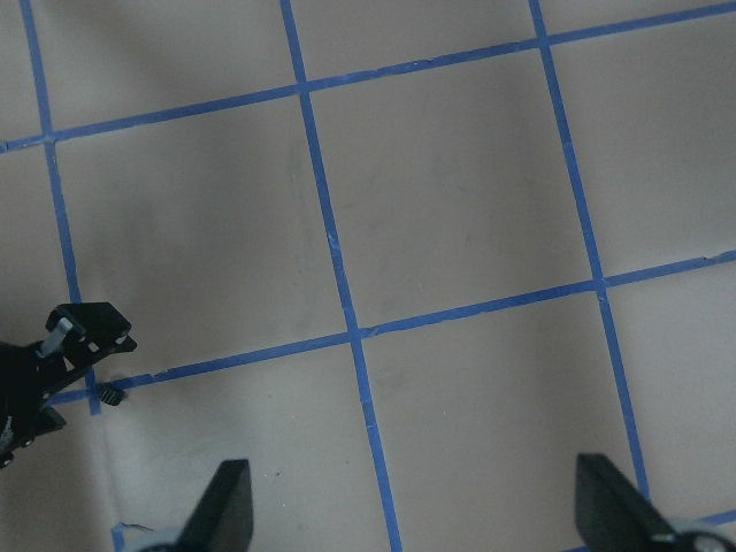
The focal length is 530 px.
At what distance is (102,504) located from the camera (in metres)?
0.486

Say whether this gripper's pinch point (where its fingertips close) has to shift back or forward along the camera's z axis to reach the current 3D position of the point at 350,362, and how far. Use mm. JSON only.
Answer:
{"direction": "forward", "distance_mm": 339}

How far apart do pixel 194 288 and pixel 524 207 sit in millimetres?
320

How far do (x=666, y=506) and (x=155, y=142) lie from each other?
590 millimetres

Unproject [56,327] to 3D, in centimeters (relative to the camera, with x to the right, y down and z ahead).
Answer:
(-22.9, 3.7, 38.9)

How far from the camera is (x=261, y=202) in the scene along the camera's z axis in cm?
50.3

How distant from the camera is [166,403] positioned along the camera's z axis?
49.2cm

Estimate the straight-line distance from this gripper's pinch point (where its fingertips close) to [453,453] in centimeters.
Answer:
36.0

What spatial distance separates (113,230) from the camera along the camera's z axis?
0.498m

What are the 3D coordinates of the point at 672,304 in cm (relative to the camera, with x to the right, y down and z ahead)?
(28.8, 2.7, 51.0)

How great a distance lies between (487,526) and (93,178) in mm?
489

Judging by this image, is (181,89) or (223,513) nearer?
(223,513)

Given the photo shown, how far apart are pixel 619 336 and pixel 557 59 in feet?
0.896

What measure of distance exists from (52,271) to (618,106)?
558mm

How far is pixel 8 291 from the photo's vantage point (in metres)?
0.493

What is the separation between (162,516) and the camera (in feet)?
1.599

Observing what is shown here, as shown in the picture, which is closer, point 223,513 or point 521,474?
point 223,513

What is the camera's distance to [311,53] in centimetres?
51.1

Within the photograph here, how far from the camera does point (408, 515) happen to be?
49.4 cm

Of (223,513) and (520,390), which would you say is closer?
(223,513)

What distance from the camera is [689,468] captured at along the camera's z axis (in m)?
0.503

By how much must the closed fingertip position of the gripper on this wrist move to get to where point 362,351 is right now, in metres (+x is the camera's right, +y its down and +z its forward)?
(-0.019, 0.013, 0.340)

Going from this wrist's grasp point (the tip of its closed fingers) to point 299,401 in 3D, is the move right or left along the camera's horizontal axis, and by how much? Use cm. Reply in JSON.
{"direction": "left", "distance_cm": 7.7}

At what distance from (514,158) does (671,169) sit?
0.153m

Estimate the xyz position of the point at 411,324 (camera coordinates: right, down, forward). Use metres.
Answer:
(0.038, 0.046, 0.502)
